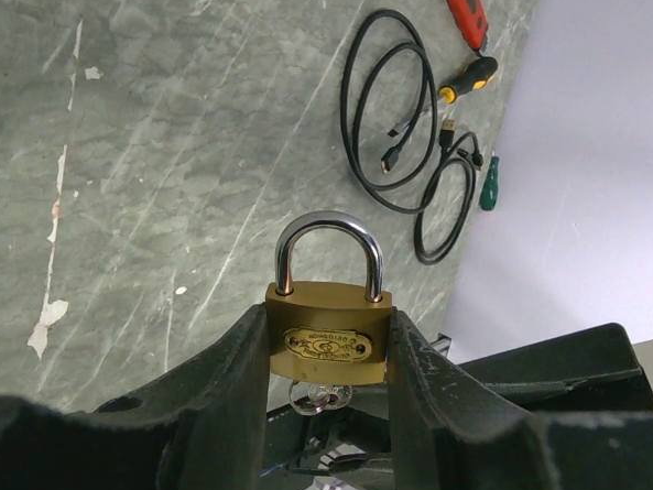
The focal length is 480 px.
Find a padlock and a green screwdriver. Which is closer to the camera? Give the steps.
Padlock: at (326, 316), depth ≈ 13.5 cm
Green screwdriver: at (489, 189), depth ≈ 74.4 cm
Compare the depths: 13.5 < 74.4
Closer: padlock
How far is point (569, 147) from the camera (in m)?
0.705
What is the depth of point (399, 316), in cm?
13.2
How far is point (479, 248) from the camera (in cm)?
78.8
